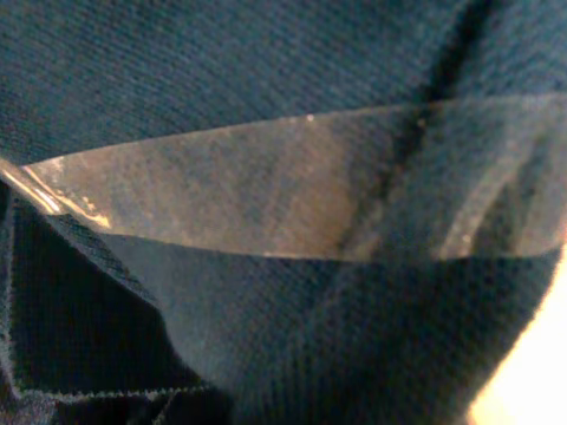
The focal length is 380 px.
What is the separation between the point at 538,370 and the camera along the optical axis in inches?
6.07

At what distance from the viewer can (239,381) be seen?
6.6 centimetres

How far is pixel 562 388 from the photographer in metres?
0.16

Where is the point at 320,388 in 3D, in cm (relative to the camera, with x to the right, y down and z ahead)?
(0.6, 2.8, 6.0)

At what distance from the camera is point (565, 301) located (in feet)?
0.47

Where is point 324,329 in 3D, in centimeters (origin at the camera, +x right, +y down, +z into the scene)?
(0.6, 1.9, 6.1)

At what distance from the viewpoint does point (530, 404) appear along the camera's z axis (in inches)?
6.37

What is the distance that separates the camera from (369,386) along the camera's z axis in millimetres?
59

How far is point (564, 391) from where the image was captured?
157 millimetres

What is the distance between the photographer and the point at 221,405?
2.68 inches

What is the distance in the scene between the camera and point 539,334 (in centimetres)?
14.8
